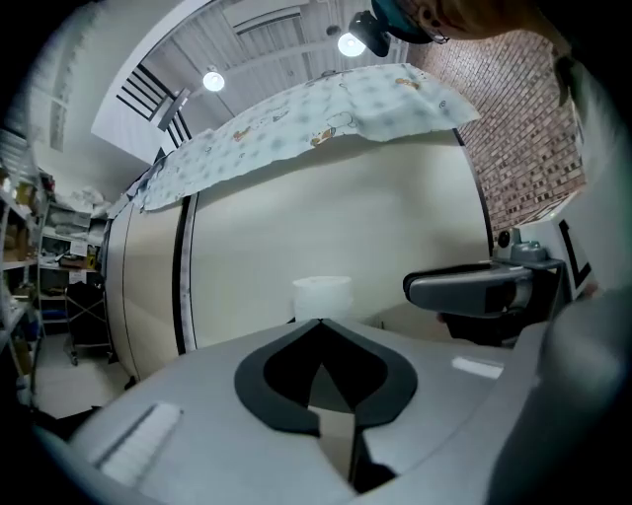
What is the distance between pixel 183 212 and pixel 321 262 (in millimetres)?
612

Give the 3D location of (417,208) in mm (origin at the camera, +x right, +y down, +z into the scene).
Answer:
(186, -78, 241)

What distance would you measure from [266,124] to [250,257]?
42.8 centimetres

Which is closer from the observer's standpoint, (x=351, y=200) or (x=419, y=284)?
(x=419, y=284)

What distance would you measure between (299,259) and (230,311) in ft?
0.881

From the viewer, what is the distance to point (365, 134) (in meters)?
0.261

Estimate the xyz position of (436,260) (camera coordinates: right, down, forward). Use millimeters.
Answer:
(211, 18, 221)

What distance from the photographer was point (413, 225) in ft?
0.793

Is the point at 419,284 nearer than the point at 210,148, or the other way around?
the point at 419,284

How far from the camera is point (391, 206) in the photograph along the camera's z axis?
25.8 centimetres

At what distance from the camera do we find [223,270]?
398mm

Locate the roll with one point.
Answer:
(322, 294)

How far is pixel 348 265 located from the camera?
276 mm

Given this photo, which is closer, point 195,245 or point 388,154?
point 388,154

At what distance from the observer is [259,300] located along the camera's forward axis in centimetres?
33.9

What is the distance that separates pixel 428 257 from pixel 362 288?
0.426 feet

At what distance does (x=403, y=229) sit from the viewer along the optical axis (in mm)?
247

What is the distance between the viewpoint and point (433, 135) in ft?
0.761
